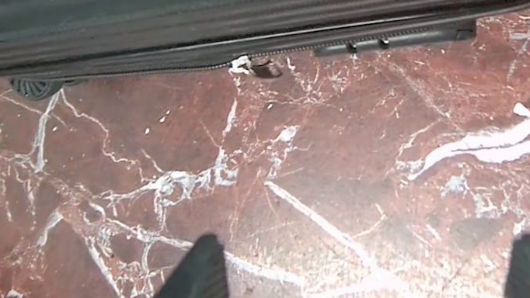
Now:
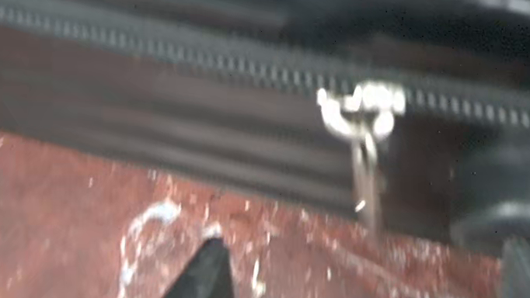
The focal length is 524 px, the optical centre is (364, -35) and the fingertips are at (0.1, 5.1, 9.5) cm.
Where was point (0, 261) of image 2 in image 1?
[186, 96]
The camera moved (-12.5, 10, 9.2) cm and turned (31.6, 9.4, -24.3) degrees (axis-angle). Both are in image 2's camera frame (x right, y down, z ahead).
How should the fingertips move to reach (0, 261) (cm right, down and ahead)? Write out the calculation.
Match in image 1: (186, 96)
Lens distortion: small, but non-square pixels can throw off triangulation
Depth ≈ 17.4 cm
Right of the camera ≈ -12.1 cm
Down from the camera ≈ 9.2 cm
Offset = (right, down, depth) − fingertips = (-12.1, 9.2, 17.4) − (0.1, 5.1, 9.5) = (-12.2, 4.1, 7.9) cm
Between the fingers? no
